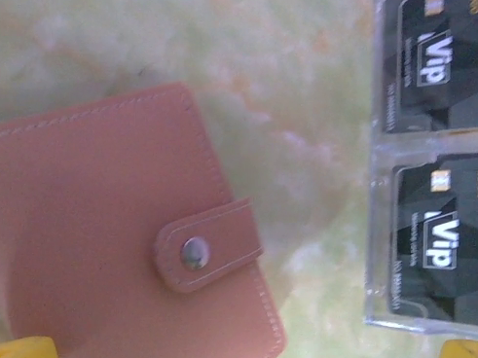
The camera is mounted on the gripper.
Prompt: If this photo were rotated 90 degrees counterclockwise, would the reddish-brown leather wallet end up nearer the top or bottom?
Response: bottom

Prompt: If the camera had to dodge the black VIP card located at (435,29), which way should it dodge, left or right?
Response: left

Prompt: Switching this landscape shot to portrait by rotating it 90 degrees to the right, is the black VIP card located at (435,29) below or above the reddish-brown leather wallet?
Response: below

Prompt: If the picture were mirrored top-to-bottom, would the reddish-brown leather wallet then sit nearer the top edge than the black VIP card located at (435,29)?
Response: yes

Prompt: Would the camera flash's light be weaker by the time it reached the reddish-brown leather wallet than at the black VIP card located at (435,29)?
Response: no

